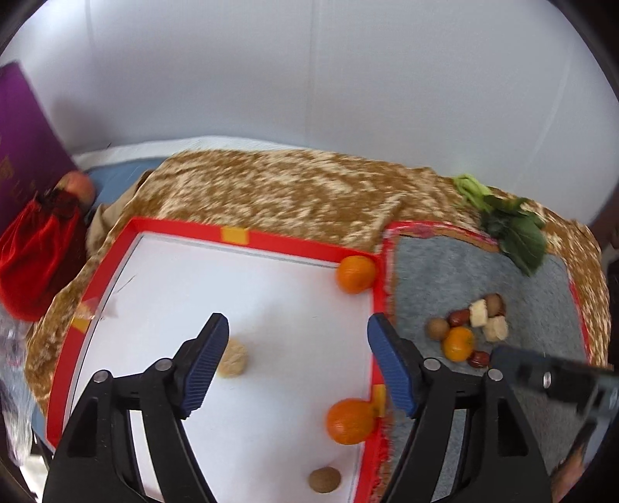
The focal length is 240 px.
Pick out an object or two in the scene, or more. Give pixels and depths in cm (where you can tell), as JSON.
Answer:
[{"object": "mandarin", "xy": [356, 273], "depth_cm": 19.3}, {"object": "small brown round fruit", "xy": [324, 480]}, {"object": "red-rimmed white tray", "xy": [294, 242], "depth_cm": 21.5}, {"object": "red drawstring pouch", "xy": [35, 255]}, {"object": "beige crumbly chunk", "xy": [232, 358], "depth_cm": 15.3}]

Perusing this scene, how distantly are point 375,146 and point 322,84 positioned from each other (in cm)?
12.3

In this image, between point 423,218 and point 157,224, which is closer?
point 157,224

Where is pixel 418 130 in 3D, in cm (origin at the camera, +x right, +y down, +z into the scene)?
(17.7, -17.9, 28.2)

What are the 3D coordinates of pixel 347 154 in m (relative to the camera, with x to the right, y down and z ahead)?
(0.077, -0.151, 0.340)

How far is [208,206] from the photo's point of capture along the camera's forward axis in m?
0.257

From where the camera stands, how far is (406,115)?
26.8 cm

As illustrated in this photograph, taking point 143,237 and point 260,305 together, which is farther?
point 143,237

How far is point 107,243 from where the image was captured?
205mm

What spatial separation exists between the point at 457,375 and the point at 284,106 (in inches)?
13.74

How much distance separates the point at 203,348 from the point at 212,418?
0.104 meters

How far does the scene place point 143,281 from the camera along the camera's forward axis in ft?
0.651

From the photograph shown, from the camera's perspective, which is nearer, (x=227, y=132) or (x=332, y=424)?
(x=332, y=424)

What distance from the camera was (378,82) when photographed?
0.239 meters

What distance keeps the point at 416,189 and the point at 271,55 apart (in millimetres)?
270

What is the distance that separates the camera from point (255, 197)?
27.1 cm

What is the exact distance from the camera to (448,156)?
301mm

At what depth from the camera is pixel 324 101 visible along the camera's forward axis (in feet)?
0.913
